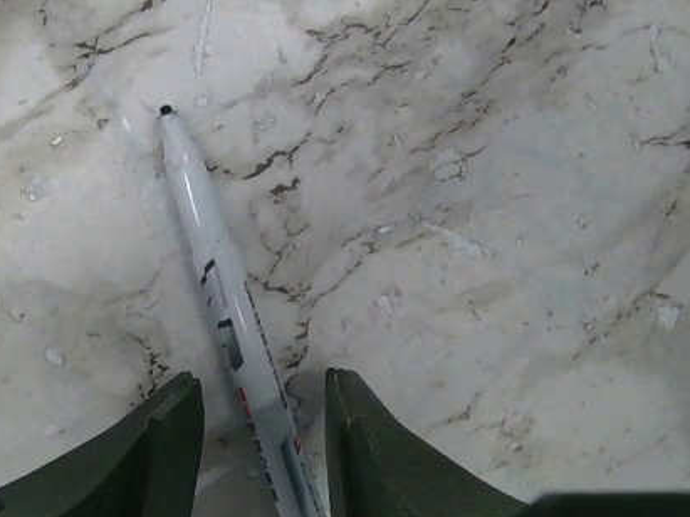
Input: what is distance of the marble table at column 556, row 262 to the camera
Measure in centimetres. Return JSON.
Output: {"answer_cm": 16.6}
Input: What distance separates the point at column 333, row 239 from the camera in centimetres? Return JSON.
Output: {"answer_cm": 15.1}
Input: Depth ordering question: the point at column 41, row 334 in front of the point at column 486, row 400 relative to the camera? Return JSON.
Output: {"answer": true}
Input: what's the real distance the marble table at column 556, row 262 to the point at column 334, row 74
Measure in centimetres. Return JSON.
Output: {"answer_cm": 7.1}
